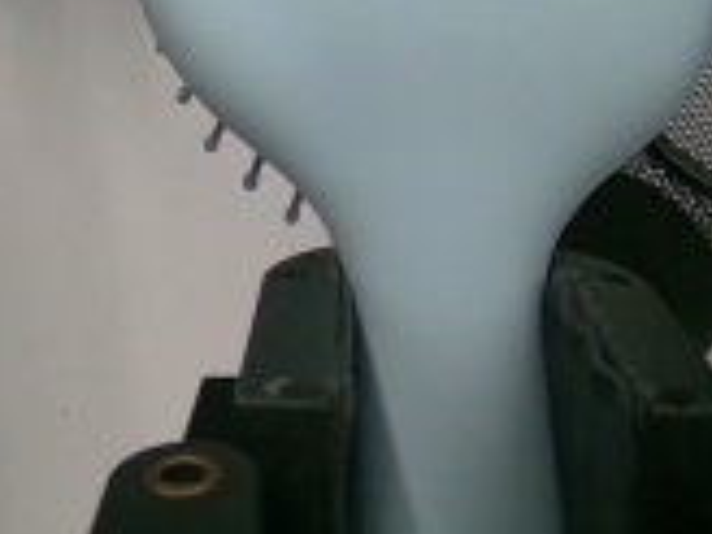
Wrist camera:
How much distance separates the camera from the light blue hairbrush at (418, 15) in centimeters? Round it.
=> 8
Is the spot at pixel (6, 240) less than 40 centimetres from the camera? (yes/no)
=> yes
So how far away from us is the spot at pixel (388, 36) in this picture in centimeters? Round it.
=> 8
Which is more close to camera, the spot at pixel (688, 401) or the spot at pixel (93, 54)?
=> spot at pixel (688, 401)
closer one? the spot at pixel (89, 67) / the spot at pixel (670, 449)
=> spot at pixel (670, 449)
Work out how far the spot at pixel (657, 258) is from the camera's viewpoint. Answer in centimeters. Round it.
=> 24
